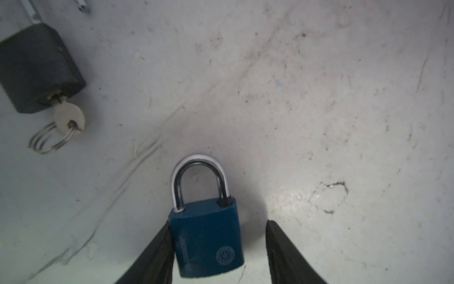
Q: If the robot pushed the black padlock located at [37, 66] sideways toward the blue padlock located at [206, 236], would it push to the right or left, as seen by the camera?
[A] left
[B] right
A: [B] right
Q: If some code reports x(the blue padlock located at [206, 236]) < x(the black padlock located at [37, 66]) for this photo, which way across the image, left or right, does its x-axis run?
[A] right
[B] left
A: [B] left
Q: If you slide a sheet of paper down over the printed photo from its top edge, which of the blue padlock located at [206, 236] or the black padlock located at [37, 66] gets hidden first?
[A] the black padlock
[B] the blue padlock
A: [A] the black padlock
